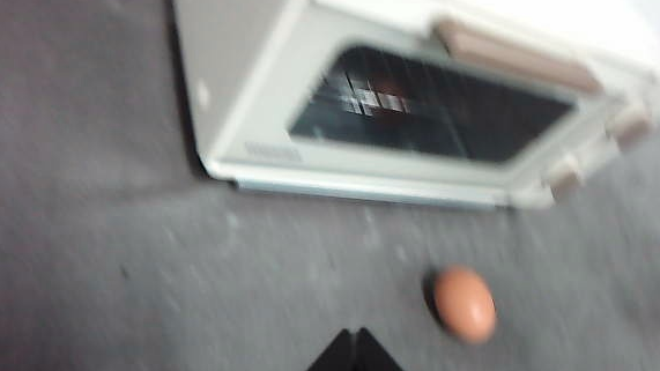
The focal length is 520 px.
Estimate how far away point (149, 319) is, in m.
0.307
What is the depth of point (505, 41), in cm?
31.1
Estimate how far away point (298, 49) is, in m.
0.282
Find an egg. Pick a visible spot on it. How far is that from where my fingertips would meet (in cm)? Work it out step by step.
Where the fingertips would meet: at (359, 342), depth ≈ 12.3 cm
Egg: at (465, 304), depth ≈ 41.0 cm
Forward = object depth - fingertip depth = 41.0 - 12.3 = 28.7 cm
Right of the fingertips ≈ 8.5 cm
Down from the fingertips ≈ 3.9 cm
Straight-line distance = √(forward² + right² + down²) = √(28.7² + 8.5² + 3.9²) = 30.2 cm
